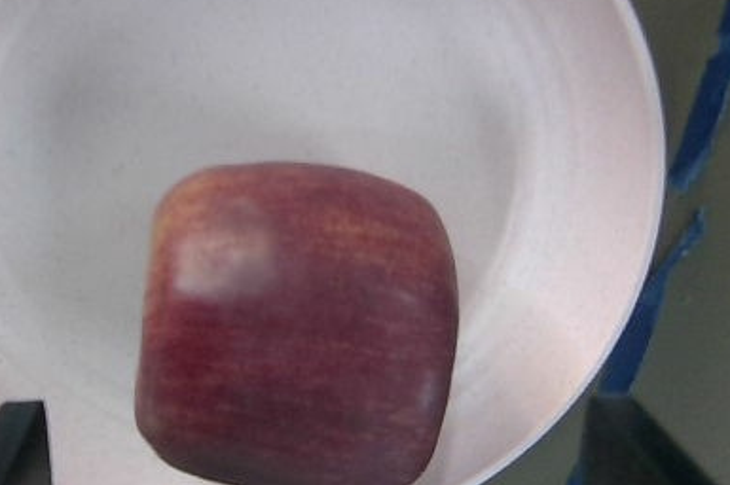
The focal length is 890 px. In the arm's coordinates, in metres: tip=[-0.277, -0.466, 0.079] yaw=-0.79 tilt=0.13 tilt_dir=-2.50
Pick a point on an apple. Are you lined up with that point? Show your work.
Apple: at (298, 332)
Going straight down, the gripper lands at: (310, 395)
Offset right in the image ≈ -0.003 m
Offset up in the image ≈ 0.011 m
Image right, in the arm's axes = (cos(yaw), sin(yaw)) = (cos(-0.79), sin(-0.79)) = (0.704, -0.710)
Image up, in the arm's axes = (-sin(yaw), cos(yaw)) = (0.710, 0.704)
Move = offset right × image right + offset up × image up = -0.003 × (0.704, -0.710) + 0.011 × (0.710, 0.704) = (0.006, 0.010) m
New position = tip + move = (-0.277, -0.466) + (0.006, 0.010) = (-0.271, -0.456) m
Distance to move = √(0.006² + 0.010²) = 0.012 m
Lined up (within 0.02 m)? 0.012 < 0.02, so yes
